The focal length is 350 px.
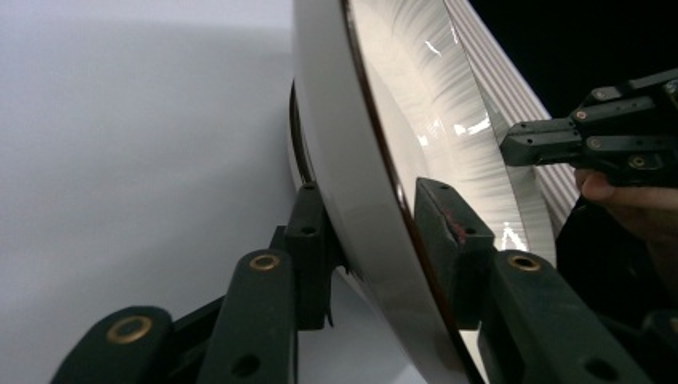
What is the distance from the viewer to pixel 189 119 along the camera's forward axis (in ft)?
0.488

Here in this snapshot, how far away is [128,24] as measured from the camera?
15.1 centimetres

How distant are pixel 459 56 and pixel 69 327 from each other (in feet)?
0.761

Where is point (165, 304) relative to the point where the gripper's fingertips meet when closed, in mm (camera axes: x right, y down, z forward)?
(-67, 29, 0)

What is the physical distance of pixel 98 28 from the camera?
0.466ft

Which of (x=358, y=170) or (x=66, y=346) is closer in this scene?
(x=358, y=170)

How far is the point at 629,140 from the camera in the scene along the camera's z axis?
19.1cm

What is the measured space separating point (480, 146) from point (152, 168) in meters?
0.186

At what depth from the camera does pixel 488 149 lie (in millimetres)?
221

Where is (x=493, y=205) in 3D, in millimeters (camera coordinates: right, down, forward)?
(95, 8, 213)

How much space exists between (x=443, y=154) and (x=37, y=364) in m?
0.208

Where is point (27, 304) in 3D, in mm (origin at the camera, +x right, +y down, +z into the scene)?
(-85, 31, 95)

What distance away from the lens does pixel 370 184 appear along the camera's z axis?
2.39 inches

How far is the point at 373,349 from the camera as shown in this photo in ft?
0.494

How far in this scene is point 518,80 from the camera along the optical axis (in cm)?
43.7

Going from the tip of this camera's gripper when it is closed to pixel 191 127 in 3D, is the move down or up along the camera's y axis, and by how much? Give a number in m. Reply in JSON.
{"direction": "up", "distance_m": 0.035}

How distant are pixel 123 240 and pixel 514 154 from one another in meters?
0.197

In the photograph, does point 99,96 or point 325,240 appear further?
point 99,96

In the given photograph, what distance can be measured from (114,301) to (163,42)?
0.378 ft

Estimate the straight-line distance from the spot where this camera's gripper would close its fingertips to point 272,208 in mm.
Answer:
56

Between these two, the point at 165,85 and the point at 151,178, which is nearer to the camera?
the point at 151,178

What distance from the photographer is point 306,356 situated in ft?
0.433

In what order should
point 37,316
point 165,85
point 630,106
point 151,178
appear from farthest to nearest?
point 630,106 → point 165,85 → point 151,178 → point 37,316

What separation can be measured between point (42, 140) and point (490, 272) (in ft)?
0.458

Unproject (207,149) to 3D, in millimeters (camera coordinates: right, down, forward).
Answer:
(-56, -18, 148)

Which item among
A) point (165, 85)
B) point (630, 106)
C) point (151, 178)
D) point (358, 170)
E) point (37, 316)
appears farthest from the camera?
point (630, 106)

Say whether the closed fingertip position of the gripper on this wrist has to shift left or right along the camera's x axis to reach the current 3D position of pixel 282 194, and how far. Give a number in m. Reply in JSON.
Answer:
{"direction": "left", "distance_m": 0.036}
